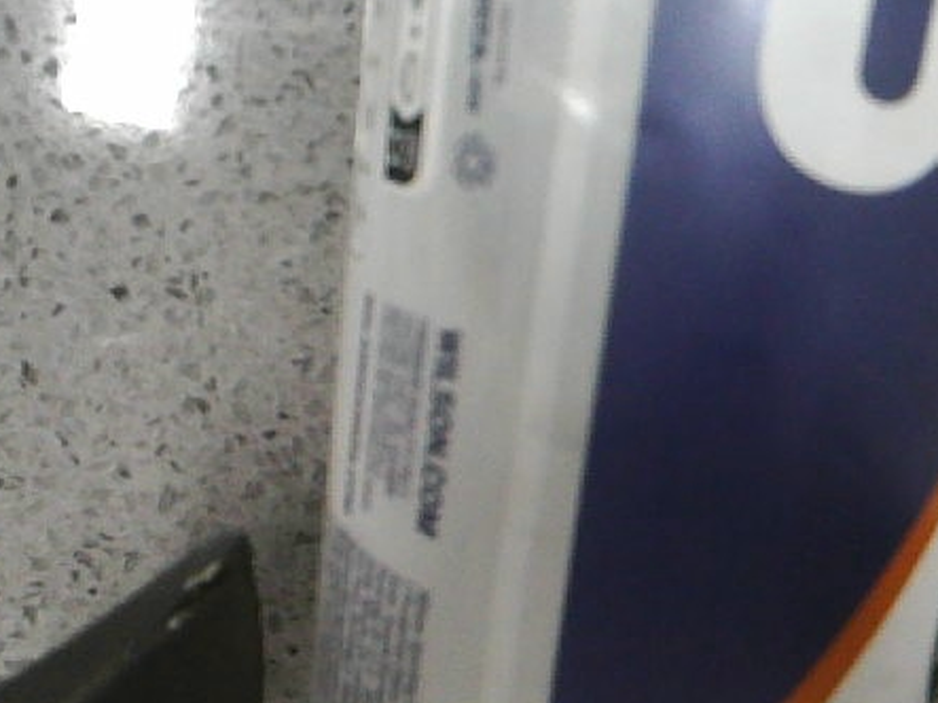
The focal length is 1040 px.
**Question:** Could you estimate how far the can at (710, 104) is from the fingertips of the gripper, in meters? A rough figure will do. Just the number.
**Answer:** 0.06

